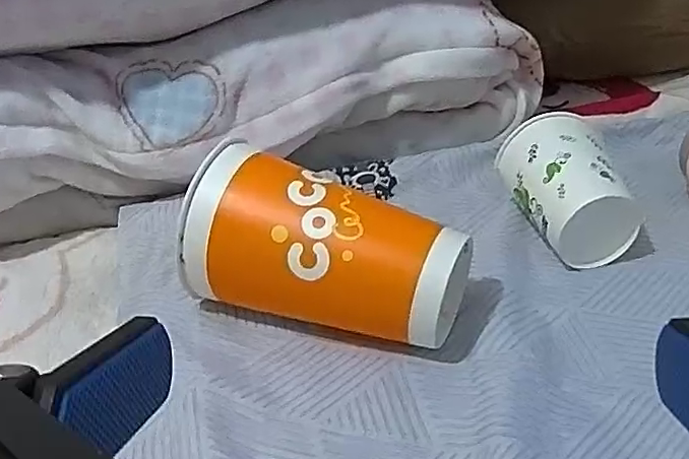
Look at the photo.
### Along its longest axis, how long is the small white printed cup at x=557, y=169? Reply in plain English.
Best guess, 4.0 inches.

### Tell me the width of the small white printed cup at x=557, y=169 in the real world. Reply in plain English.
Close to 2.3 inches.

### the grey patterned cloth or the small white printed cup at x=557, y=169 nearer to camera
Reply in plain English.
That would be the grey patterned cloth.

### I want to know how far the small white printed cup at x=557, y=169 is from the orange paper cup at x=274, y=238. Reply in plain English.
Around 6.7 inches, point to point.

